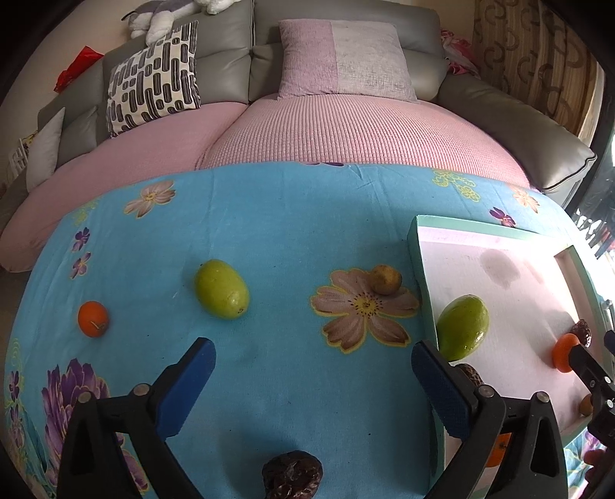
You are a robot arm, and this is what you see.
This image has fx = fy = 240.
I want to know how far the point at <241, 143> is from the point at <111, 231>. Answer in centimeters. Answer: 26.1 centimeters.
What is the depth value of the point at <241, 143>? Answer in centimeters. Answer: 36.2 centimeters.
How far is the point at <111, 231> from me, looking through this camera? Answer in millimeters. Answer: 233 millimeters.
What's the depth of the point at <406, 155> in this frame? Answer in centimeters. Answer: 33.7 centimeters.
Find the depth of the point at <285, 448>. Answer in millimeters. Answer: 119 millimeters.
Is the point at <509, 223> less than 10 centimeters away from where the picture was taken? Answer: No.
